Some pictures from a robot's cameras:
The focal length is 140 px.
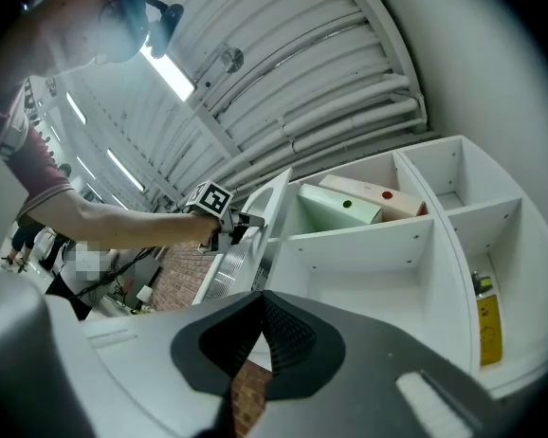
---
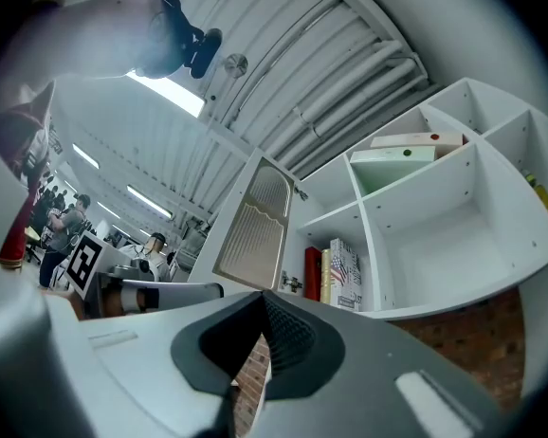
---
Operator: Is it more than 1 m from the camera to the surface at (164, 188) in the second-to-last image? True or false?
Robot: true
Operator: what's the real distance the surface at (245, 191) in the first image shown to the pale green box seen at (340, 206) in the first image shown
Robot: about 1.419 m
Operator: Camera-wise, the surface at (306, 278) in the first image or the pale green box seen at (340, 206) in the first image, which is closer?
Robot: the pale green box seen at (340, 206) in the first image
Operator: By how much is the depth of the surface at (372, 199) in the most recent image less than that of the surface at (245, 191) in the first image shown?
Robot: 1.277 m
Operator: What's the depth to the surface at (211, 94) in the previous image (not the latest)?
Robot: about 1.192 m
